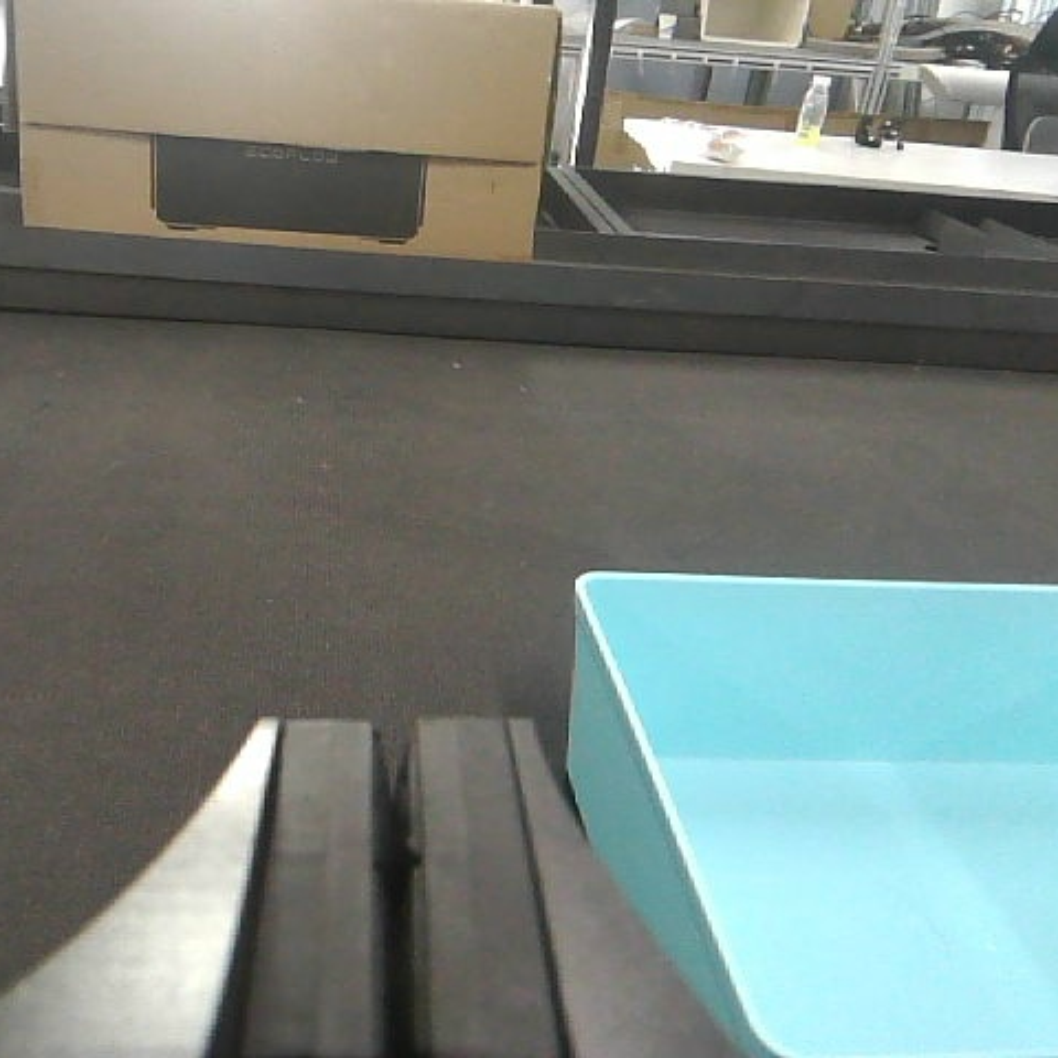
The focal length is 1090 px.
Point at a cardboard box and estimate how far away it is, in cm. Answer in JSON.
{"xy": [281, 122], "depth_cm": 93.7}
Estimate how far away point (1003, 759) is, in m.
0.536
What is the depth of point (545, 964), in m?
0.078
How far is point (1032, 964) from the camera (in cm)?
43.1
